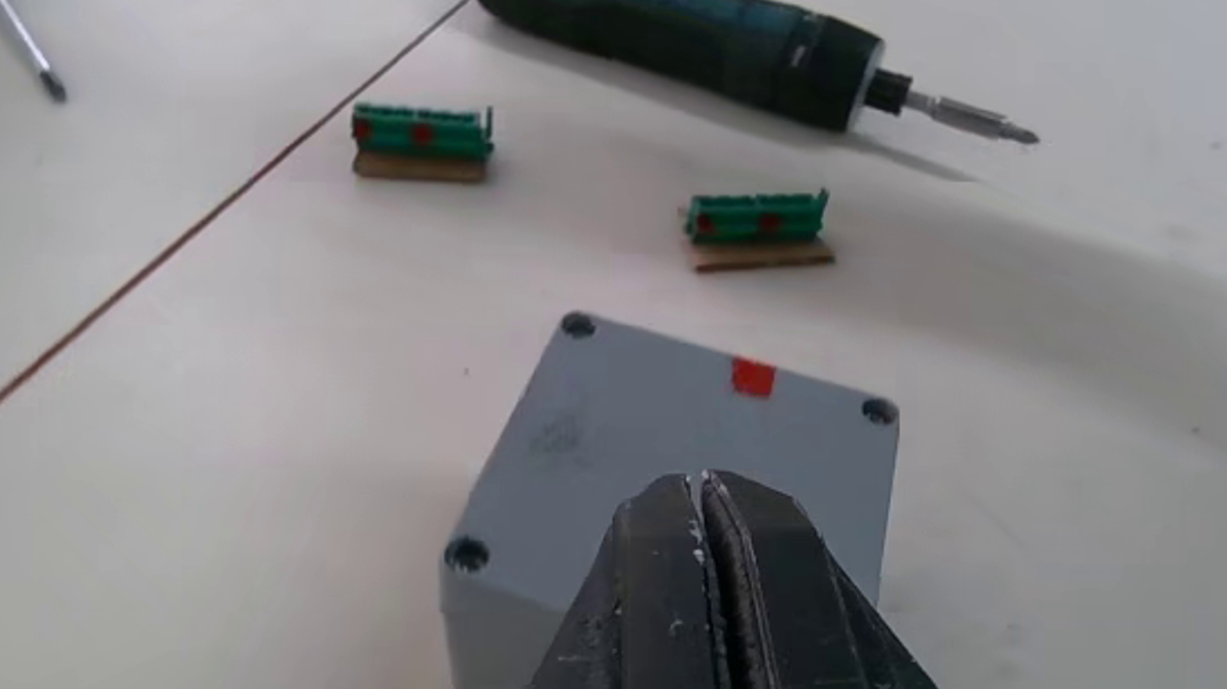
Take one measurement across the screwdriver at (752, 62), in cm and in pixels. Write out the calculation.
True size ~ 4.0 cm
Endpoints: (740, 102), (773, 0)
Size in the image = sqrt((773 - 740)**2 + (102 - 0)**2) = 107 px
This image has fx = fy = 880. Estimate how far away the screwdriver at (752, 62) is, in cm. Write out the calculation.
Depth = focal length * true size / size in the image = 880 * 4.0 / 107 = 32.9 cm
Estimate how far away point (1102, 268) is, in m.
0.33
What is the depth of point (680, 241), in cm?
30.7
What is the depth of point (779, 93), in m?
0.35
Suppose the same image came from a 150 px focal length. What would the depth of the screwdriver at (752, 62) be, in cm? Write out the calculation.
Depth = focal length * true size / size in the image = 150 * 4.0 / 107 = 5.6 cm
